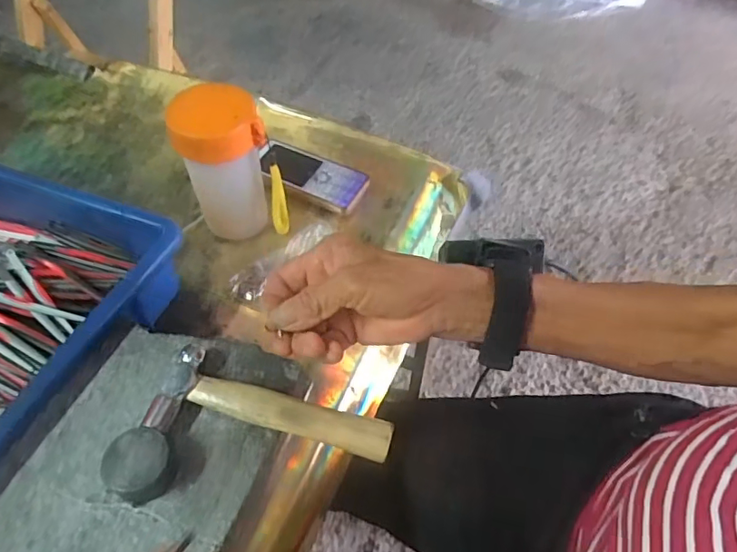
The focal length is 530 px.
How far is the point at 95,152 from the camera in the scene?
22.33 inches

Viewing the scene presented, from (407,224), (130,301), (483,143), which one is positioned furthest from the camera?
(483,143)

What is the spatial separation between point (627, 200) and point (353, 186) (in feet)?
3.459

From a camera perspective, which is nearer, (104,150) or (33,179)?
(33,179)

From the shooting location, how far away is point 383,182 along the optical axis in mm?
560

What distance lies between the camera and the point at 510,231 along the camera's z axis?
1257 millimetres

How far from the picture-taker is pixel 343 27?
163.1 cm

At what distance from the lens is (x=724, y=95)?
5.377 feet

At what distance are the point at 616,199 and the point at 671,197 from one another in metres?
0.145

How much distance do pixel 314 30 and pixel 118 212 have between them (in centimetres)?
135.8

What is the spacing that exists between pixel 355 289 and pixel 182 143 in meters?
0.206

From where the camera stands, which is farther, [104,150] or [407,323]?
[104,150]

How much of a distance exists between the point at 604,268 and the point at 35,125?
1117 millimetres

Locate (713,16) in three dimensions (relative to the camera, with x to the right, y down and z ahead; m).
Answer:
(1.270, -0.953, 1.956)

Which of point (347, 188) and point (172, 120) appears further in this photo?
point (347, 188)

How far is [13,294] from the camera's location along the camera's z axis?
395 millimetres

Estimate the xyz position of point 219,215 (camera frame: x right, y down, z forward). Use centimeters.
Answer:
(-13.8, -5.6, 49.3)

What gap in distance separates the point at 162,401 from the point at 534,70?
170.6cm

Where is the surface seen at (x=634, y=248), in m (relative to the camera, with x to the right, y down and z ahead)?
(0.622, -0.065, 1.241)

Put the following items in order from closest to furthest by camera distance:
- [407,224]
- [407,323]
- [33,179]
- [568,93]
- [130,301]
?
[407,323]
[130,301]
[33,179]
[407,224]
[568,93]

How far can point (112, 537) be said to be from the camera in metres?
0.297

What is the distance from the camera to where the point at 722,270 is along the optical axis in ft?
3.951

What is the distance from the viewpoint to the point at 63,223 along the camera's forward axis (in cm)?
45.9
